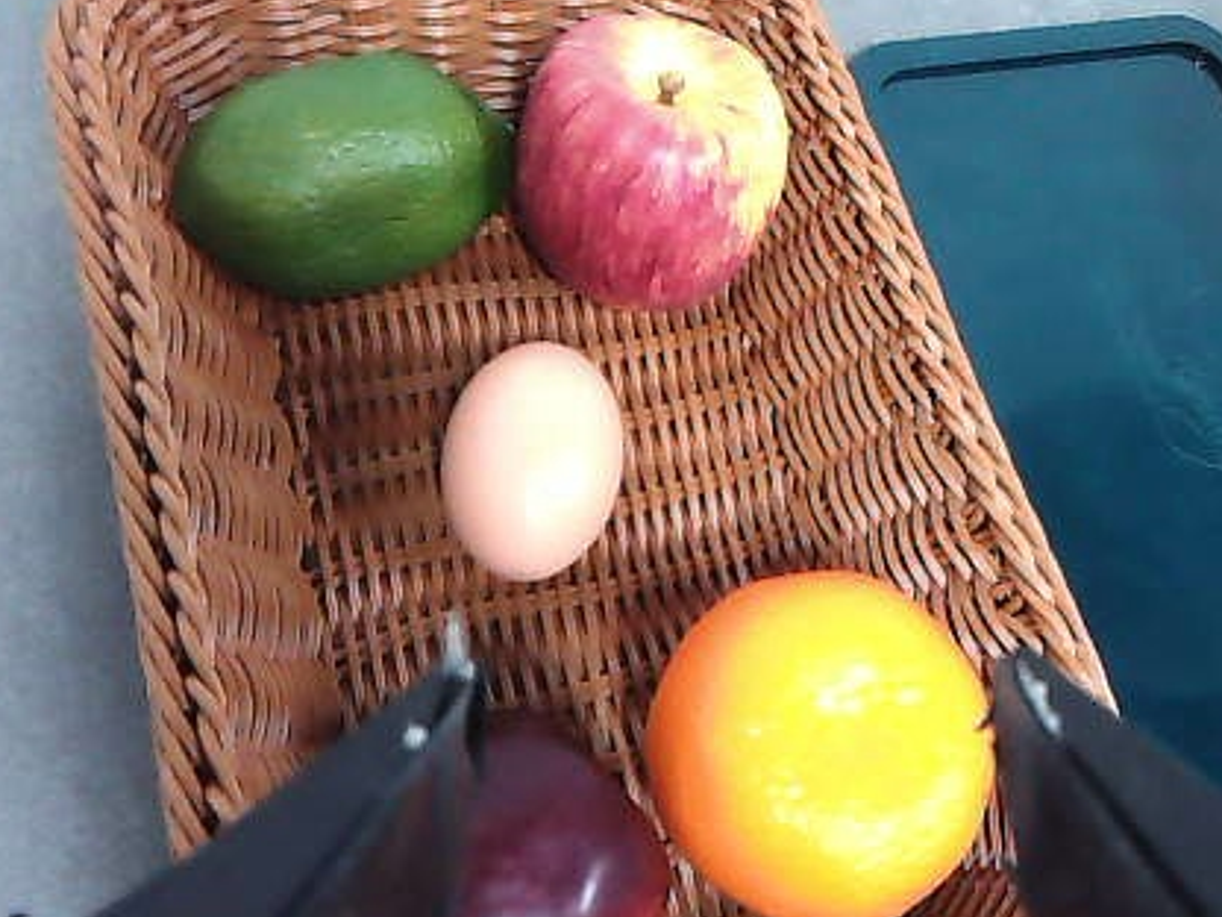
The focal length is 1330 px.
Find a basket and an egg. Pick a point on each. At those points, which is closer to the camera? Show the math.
Basket: at (809, 412), depth ≈ 37.0 cm
Egg: at (533, 433), depth ≈ 31.6 cm
Compare the depths: 31.6 < 37.0
Closer: egg
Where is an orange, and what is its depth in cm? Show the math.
Position in the image: (821, 756)
Edges: (697, 624), (946, 873)
Size in pixels = sqrt((946 - 697)^2 + (873 - 624)^2) = 352 px
Physical size ≈ 7.5 cm
Depth = focal length * physical size / size in pixels = 1330 * 7.5 / 352 = 28.3 cm
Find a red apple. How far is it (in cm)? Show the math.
Position in the image: (650, 139)
Edges: (652, 16), (652, 307)
Size in pixels = 307 - 16 = 291 px
Physical size ≈ 7.5 cm
Depth = focal length * physical size / size in pixels = 1330 * 7.5 / 291 = 34.3 cm
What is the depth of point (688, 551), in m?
0.358
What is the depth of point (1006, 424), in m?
0.406
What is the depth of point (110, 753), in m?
0.308
